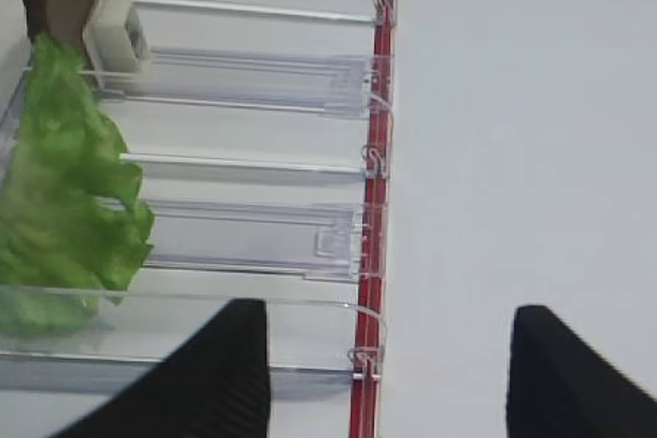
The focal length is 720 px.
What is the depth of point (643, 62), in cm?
42.7
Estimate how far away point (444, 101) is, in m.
0.396
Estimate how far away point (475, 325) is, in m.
0.315
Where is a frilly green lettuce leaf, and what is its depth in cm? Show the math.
Pixel: (64, 205)
Edge pixels: (5, 178), (154, 215)
Size in pixels = sqrt((154 - 5)^2 + (215 - 178)^2) = 154 px
True size: about 6.0 cm
Depth = focal length * true size / size in pixels = 720 * 6.0 / 154 = 28.1 cm
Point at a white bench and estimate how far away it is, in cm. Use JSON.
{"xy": [570, 78], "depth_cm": 41.4}
